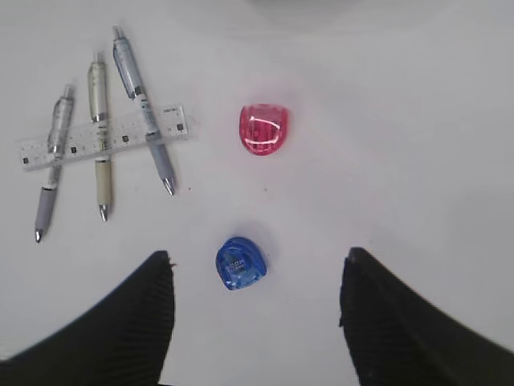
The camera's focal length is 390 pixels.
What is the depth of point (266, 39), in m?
0.32
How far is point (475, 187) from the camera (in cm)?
30.1
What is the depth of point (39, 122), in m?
0.36
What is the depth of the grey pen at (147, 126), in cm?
32.9
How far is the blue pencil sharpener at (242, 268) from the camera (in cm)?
33.4
